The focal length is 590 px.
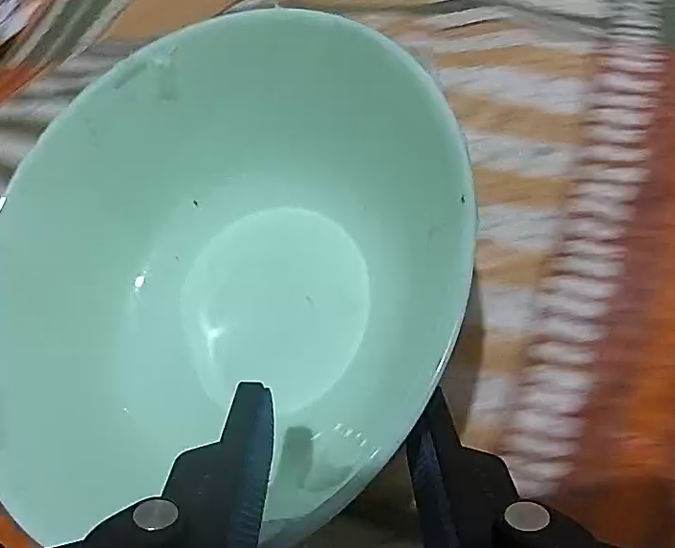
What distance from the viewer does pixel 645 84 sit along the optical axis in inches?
6.43

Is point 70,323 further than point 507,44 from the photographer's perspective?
No

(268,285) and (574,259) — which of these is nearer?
(574,259)

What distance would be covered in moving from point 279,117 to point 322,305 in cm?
5.5

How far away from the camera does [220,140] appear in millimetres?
173

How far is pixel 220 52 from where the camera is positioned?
0.161 metres

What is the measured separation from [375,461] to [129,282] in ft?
0.367

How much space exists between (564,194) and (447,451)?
0.093 meters

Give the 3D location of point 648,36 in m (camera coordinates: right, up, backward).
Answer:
(0.133, 0.100, -0.212)

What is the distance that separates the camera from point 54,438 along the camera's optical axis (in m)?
0.148

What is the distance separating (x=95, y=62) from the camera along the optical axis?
28.1 centimetres

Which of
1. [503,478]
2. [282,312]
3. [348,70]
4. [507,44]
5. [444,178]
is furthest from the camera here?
[507,44]

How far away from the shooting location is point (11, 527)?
0.524ft

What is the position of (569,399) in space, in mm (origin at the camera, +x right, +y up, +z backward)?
(56, -30, -132)

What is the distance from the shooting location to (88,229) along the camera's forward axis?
0.175m

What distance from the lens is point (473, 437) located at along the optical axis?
135 mm

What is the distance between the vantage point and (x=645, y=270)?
142 millimetres

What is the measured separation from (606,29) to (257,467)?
0.726ft

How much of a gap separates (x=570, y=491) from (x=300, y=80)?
0.125 metres

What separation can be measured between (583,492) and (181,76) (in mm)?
156

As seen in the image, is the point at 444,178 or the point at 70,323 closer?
the point at 444,178

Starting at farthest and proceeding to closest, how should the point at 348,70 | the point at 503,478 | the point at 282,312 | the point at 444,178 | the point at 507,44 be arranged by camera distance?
1. the point at 507,44
2. the point at 282,312
3. the point at 348,70
4. the point at 444,178
5. the point at 503,478

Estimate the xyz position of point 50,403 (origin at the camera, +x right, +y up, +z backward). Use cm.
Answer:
(-8.3, -3.8, -15.5)
